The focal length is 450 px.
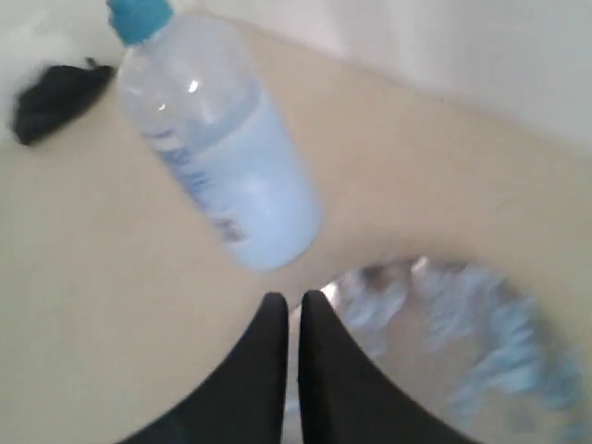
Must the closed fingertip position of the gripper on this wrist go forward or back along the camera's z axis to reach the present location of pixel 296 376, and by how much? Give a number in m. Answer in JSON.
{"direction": "back", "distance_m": 0.027}

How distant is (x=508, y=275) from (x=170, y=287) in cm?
28.2

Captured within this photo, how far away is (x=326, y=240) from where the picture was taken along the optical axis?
0.381 m

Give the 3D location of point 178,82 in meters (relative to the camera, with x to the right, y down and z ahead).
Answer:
(-0.068, -0.069, 0.267)

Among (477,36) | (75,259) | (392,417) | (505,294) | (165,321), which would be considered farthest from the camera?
(75,259)

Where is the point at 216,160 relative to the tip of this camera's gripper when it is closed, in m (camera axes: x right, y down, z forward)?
(-0.049, -0.058, 0.170)

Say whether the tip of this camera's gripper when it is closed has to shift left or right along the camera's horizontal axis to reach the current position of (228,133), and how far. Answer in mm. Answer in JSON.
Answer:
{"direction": "left", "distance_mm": 41}

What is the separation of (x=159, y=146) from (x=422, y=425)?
250 millimetres

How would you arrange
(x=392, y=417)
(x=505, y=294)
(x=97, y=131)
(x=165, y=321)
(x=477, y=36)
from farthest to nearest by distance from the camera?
1. (x=97, y=131)
2. (x=165, y=321)
3. (x=477, y=36)
4. (x=505, y=294)
5. (x=392, y=417)

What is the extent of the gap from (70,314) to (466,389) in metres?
0.370

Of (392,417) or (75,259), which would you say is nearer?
(392,417)

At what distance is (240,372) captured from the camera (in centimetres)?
7.8

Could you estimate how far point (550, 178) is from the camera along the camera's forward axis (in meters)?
0.330

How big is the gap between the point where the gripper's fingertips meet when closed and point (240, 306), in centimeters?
26.1

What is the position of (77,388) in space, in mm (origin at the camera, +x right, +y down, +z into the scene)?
(-179, 154, 380)

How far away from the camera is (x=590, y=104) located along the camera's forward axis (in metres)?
0.296

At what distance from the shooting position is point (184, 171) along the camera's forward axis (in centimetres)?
29.6

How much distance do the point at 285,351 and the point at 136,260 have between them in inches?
16.23

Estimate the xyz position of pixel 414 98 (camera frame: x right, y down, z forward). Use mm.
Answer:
(118, -101, 448)

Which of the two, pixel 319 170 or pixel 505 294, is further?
pixel 319 170

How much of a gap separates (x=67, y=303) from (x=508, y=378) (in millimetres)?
407

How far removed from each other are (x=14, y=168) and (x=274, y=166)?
66.1 centimetres

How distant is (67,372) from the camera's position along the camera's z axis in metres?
0.398

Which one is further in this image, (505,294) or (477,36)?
(477,36)

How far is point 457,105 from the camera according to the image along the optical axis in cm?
41.5

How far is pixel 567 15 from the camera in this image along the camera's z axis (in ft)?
0.868

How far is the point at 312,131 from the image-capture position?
19.23 inches
